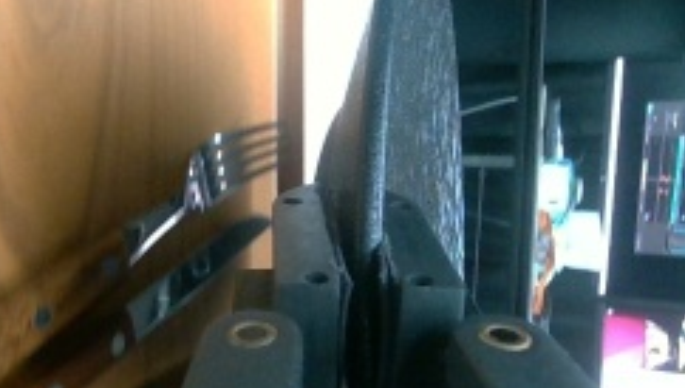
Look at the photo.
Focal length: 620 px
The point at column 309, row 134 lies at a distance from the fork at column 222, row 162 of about 9.9 cm.
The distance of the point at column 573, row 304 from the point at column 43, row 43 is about 162.2 cm.
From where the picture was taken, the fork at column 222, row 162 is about 24.8 cm away.
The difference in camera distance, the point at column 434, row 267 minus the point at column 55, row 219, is -8.3 cm.
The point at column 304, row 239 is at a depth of 9.5 cm.
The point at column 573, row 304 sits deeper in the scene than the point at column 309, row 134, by 126.7 cm.
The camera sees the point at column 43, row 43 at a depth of 16.3 cm.
